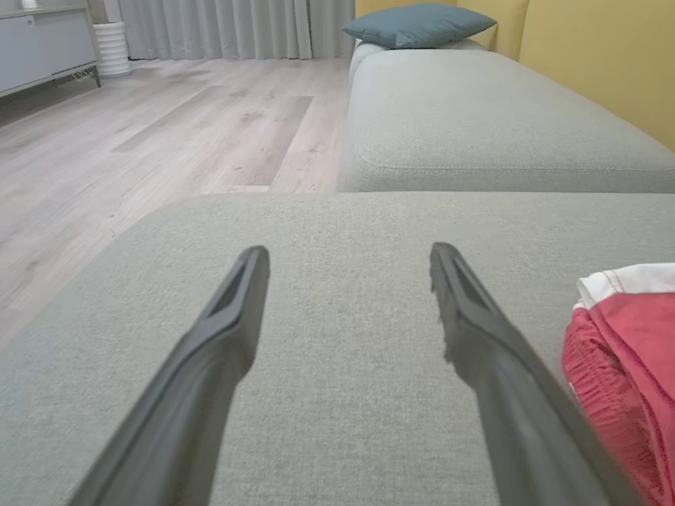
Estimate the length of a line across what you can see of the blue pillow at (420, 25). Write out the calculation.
Physical size: about 63.4 cm
Edge pixels: (344, 25), (492, 25)
Apparent size = 492 - 344 = 148 px
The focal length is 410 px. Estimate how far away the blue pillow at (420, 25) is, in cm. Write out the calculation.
Distance from the camera = focal length * physical size / apparent size = 410 * 63.4 / 148 = 175.6 cm
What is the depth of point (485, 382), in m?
0.08
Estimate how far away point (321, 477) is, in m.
0.20
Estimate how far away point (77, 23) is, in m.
2.49
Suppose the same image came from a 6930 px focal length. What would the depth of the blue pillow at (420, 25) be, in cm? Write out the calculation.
Distance from the camera = focal length * physical size / apparent size = 6930 * 63.4 / 148 = 2968.7 cm
